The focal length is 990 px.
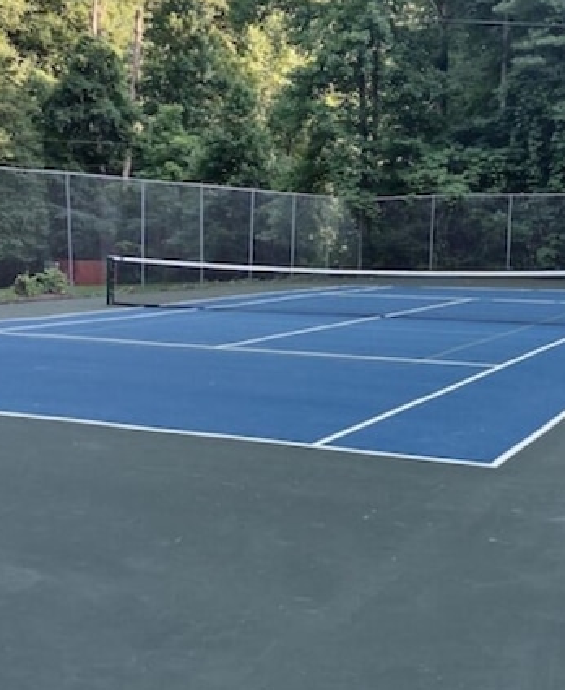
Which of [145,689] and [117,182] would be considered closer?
[145,689]

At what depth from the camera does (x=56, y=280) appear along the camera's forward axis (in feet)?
60.5

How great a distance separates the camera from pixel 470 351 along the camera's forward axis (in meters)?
10.7

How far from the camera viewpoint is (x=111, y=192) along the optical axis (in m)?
19.8

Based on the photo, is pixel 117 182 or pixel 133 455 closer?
pixel 133 455

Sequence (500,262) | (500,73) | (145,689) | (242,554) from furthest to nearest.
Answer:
1. (500,73)
2. (500,262)
3. (242,554)
4. (145,689)

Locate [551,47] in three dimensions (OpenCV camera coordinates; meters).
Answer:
(8.36, -9.24, 30.80)

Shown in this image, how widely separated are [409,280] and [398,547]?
74.9 feet

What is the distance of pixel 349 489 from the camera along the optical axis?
495 centimetres

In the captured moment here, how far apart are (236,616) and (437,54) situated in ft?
108

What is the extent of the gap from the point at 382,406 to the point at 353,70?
85.4ft

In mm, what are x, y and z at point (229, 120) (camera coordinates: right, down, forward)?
(-1515, -6432, 28446)

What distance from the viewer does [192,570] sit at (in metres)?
3.77

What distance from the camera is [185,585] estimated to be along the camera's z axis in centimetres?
360

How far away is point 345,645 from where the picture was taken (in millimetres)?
3103

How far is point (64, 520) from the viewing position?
4.40m

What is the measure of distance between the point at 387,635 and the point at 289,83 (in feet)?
105

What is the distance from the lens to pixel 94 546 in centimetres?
405

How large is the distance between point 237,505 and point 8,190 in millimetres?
14255

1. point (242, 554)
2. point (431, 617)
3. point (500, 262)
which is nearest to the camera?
point (431, 617)

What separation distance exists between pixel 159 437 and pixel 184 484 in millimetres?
1163

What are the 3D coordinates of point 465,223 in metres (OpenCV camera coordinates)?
(5.15, -3.43, 27.85)

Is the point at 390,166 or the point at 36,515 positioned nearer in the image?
the point at 36,515
